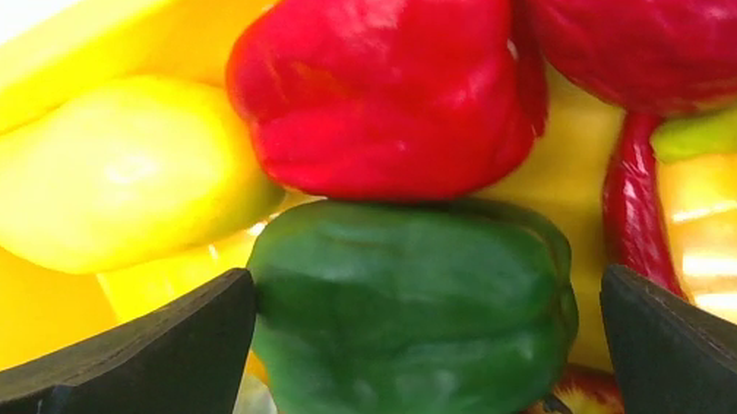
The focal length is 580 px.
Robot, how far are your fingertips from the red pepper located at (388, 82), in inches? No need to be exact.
2
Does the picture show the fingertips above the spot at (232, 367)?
yes
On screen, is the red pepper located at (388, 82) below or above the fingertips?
above
